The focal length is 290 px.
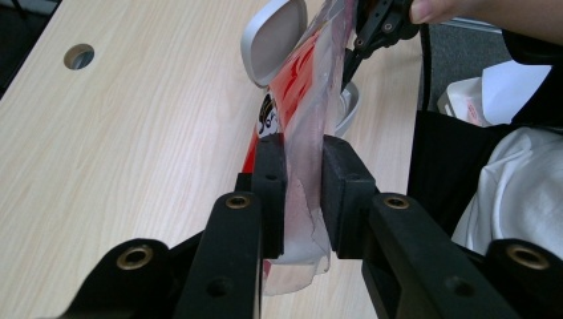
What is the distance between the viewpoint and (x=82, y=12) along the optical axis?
48.0 centimetres

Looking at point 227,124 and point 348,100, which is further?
point 227,124

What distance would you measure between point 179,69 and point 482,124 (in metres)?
0.965

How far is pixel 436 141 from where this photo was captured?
457mm

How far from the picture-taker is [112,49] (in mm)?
451

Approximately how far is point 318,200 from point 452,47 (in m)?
1.307

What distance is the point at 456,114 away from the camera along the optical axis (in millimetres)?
967

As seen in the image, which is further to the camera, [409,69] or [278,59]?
[409,69]

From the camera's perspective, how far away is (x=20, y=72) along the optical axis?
0.447m

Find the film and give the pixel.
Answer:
(303, 193)

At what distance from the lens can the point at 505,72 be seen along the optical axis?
94.3cm

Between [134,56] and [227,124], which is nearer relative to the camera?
[227,124]

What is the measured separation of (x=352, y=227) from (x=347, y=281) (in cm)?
27.2

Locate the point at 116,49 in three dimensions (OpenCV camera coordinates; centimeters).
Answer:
(-26.0, -17.3, 45.1)

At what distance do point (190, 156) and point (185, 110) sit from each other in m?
0.070

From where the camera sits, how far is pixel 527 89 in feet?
2.997

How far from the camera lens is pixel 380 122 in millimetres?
386

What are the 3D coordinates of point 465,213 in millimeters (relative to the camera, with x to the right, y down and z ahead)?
(253, 74, 394)
